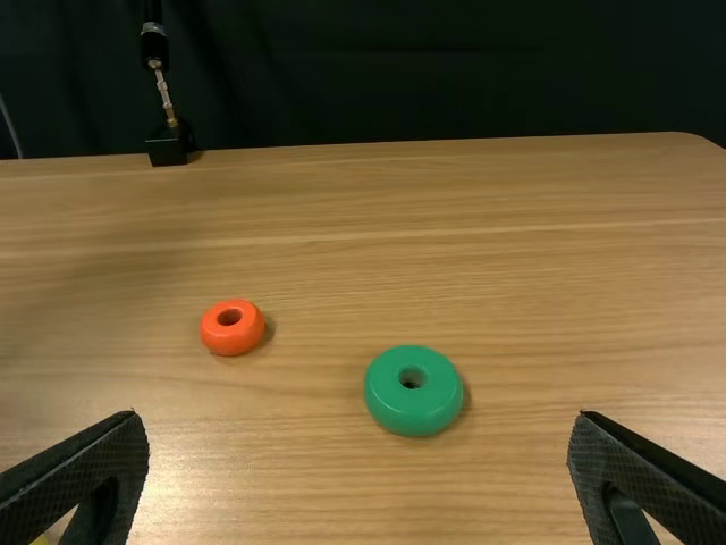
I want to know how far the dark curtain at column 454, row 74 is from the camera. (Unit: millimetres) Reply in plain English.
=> The depth is 645 mm.
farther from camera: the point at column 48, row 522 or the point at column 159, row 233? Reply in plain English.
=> I'd go with the point at column 159, row 233.
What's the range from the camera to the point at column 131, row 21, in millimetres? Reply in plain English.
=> 605 mm.
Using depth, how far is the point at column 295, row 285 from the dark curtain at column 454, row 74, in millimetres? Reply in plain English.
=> ~459 mm
